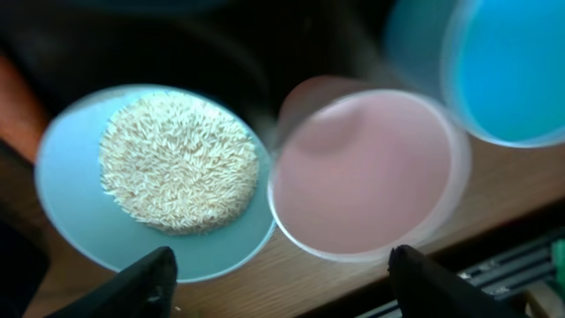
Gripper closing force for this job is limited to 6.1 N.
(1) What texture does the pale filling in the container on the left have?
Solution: Grainy, with many small grains
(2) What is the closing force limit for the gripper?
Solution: The gripper's closing force is limited to 6.1 N.
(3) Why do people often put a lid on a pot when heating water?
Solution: A lid keeps heat in, so the water boils sooner.
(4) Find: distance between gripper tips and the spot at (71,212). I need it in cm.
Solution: 14.0
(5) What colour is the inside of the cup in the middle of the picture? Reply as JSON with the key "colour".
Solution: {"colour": "pink"}
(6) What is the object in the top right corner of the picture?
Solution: It is a bright blue cup or bowl.
